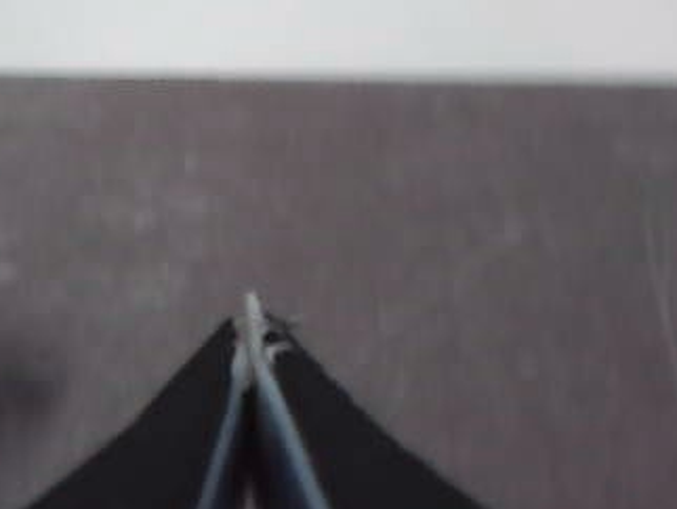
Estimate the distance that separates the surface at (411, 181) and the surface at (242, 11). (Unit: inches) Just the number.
9.6
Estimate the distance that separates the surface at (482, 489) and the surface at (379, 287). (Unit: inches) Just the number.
5.4
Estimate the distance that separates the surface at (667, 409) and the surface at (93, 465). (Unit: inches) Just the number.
13.4
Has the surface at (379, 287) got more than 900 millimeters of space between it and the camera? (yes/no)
No
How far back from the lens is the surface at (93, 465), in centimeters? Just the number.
8.9
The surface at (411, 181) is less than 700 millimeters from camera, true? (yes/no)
Yes
